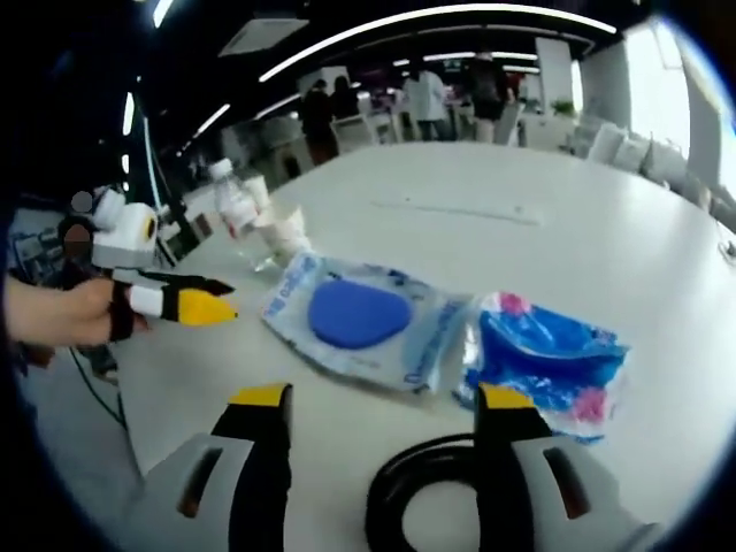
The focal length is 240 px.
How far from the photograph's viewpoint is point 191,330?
0.27 meters

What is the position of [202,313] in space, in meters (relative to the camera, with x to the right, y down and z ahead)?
(-0.131, 0.025, 0.145)

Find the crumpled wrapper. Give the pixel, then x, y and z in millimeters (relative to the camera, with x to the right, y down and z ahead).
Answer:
(541, 362), at (112, 57, 135)

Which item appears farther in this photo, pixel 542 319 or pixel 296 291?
pixel 296 291

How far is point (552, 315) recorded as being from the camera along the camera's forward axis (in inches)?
6.88

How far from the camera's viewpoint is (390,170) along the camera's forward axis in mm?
603

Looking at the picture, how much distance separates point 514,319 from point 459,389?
7.3 centimetres

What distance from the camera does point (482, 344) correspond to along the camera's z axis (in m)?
0.16

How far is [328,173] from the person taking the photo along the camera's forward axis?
0.73 meters

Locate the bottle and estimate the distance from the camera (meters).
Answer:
(238, 206), 0.278 meters

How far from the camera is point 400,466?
0.12 m

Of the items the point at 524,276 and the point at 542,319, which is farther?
the point at 524,276

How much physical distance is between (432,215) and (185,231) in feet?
2.33

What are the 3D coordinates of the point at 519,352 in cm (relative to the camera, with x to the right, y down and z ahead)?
(9.6, 5.0, 14.3)

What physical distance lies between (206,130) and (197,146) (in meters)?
0.35

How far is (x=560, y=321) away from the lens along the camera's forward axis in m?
0.17

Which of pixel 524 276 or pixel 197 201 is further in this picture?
pixel 197 201

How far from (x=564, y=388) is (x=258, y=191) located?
2.378 ft

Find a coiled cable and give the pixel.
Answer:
[431,507]

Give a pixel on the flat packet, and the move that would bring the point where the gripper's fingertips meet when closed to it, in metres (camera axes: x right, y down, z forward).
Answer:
[362, 323], offset (-0.026, -0.017, 0.085)

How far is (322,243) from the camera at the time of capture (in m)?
0.36
